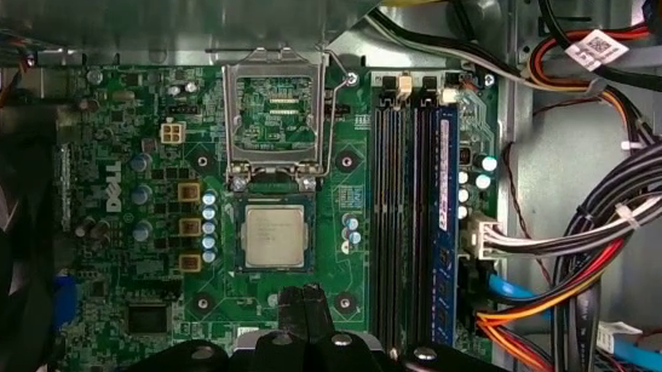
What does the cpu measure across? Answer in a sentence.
The true width of the cpu is 3.3 cm.

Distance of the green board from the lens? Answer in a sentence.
From where the picture was taken, the green board is about 25.2 cm away.

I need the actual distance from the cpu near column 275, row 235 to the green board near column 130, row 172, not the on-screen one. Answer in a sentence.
Taking depth into account, the cpu and the green board are 8.3 cm apart.

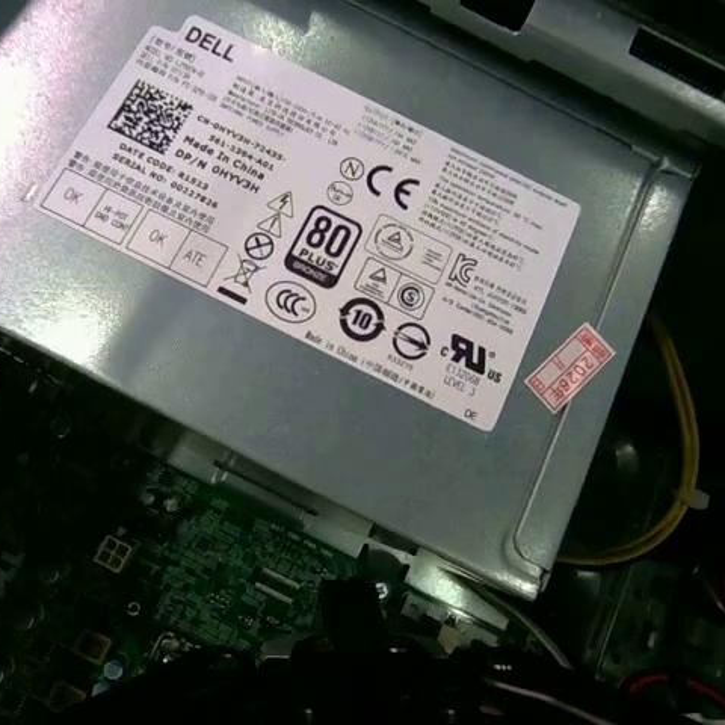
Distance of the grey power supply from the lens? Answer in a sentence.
From where the picture was taken, the grey power supply is about 9.2 cm away.

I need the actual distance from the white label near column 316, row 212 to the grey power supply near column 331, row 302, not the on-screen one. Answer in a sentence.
Taking depth into account, the white label and the grey power supply are 1.5 cm apart.

